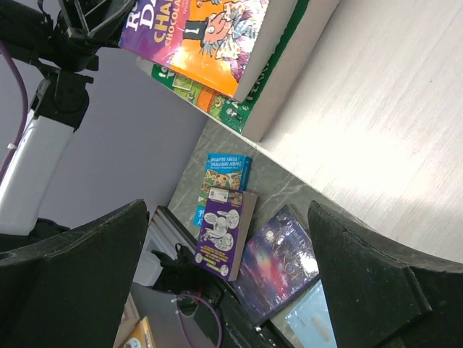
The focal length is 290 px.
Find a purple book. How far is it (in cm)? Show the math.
Location: (228, 210)
Endpoints: (213, 273), (233, 190)
Size in the image = sqrt((233 - 213)^2 + (273 - 190)^2) = 85 px
Real size: about 19.6 cm
Distance = focal length * real size / size in the image = 290 * 19.6 / 85 = 66.9 cm
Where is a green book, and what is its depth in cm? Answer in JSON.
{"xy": [249, 117], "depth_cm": 22.0}
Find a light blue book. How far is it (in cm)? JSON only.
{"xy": [309, 322], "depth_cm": 52.0}
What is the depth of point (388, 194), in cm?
16.1
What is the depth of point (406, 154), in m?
0.16
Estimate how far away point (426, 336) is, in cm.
6.2
